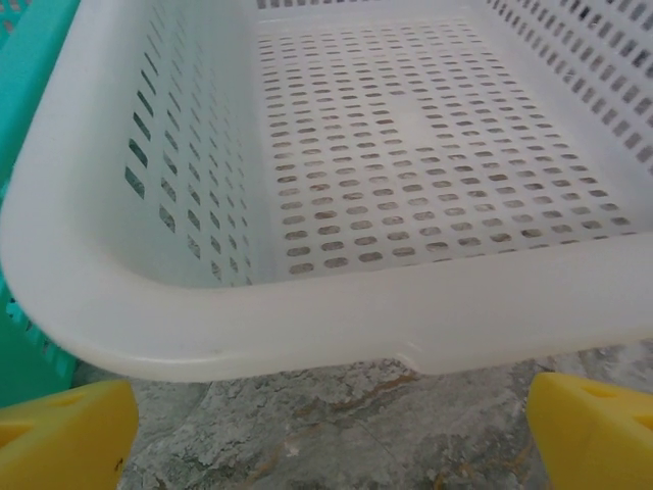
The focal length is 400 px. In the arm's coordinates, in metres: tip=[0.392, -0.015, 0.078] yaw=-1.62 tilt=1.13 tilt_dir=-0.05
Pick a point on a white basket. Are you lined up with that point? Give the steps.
White basket: pixel (263, 143)
Where the gripper would land if lowered vertically: (332, 396)
Error right in the image ≈ -0.037 m
Error up in the image ≈ 0.157 m
Image right, in the arm's axes = (cos(yaw), sin(yaw)) = (cos(-1.62), sin(-1.62)) = (-0.049, -0.999)
Image up, in the arm's axes = (-sin(yaw), cos(yaw)) = (0.999, -0.049)
Move = error right × image right + error up × image up = -0.037 × (-0.049, -0.999) + 0.157 × (0.999, -0.049) = (0.159, 0.029) m
New position = tip + move = (0.392, -0.015) + (0.159, 0.029) = (0.551, 0.014) m
Length of the move = √(0.159² + 0.029²) = 0.162 m
Lined up (within 0.02 m)? 0.162 ≥ 0.02, so no
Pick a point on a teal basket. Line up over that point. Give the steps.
Teal basket: pixel (37, 370)
Where the gripper would land if lowered vertically: (332, 396)
Error right in the image ≈ -0.092 m
Error up in the image ≈ 0.016 m
Image right, in the arm's axes = (cos(yaw), sin(yaw)) = (cos(-1.62), sin(-1.62)) = (-0.049, -0.999)
Image up, in the arm's axes = (-sin(yaw), cos(yaw)) = (0.999, -0.049)
Move = error right × image right + error up × image up = -0.092 × (-0.049, -0.999) + 0.016 × (0.999, -0.049) = (0.020, 0.091) m
New position = tip + move = (0.392, -0.015) + (0.020, 0.091) = (0.412, 0.076) m
Length of the move = √(0.020² + 0.091²) = 0.093 m
Lined up before the move (within 0.02 m)? 0.093 ≥ 0.02, so no
